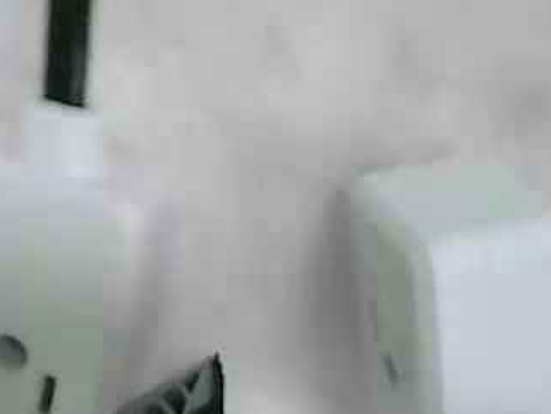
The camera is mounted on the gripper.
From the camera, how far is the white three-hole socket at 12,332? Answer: 9.8 centimetres.
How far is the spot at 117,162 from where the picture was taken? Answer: 10.0 centimetres.
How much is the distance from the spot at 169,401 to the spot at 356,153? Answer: 4.4 centimetres.
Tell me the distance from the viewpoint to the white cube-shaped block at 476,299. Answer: 8.9 centimetres.
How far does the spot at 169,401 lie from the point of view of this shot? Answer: 11.0 centimetres.
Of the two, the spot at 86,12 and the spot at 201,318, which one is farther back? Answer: The spot at 201,318.
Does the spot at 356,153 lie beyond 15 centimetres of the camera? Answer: No.
